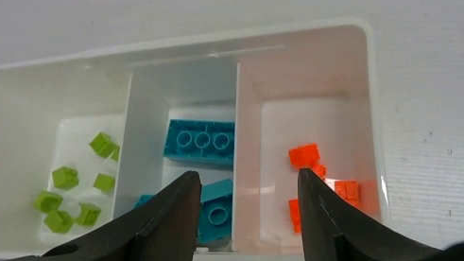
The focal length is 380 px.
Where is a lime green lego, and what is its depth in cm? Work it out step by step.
Pixel: (59, 220)
Endpoints: (50, 212), (68, 230)
Span in pixels = sqrt((68 - 50)^2 + (230 - 212)^2) = 25 px
True span: about 2.2 cm
Distance from the camera = focal length * true span / span in pixels = 380 * 2.2 / 25 = 33.4 cm
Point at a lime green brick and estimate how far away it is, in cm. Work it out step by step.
Pixel: (91, 212)
Endpoints: (84, 226), (91, 204)
Span in pixels = sqrt((91 - 84)^2 + (226 - 204)^2) = 23 px
True span: about 1.9 cm
Distance from the camera = focal length * true span / span in pixels = 380 * 1.9 / 23 = 31.4 cm
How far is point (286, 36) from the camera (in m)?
0.235
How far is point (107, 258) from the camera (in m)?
0.066
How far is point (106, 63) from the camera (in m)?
0.273
